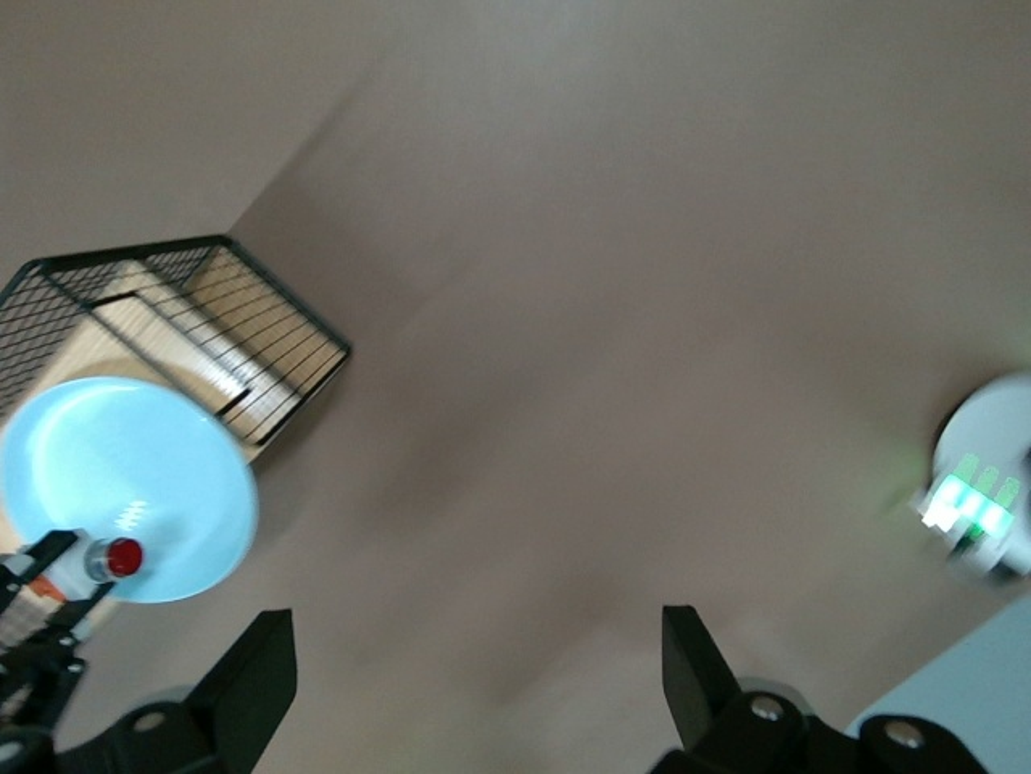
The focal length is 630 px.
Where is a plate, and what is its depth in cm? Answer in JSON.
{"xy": [139, 476], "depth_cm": 46.6}
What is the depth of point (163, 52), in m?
0.525
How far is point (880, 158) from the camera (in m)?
0.560
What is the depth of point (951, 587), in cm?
71.2
